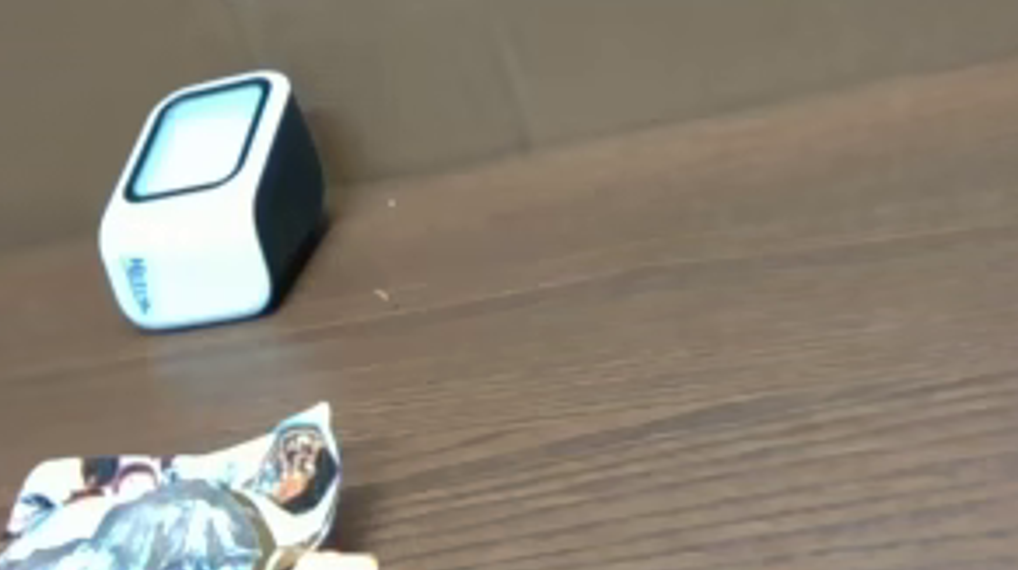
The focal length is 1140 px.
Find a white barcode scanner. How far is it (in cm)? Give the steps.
Position in the image: (215, 218)
Edge pixels: (98, 232), (322, 176)
Size in pixels = √((322 − 98)² + (232 − 176)²) = 231 px
Real size ≈ 12.3 cm
Depth = focal length × real size ÷ size in pixels = 1140 × 12.3 ÷ 231 = 60.7 cm
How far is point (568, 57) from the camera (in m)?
0.64
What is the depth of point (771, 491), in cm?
36.2
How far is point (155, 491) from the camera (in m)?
0.40
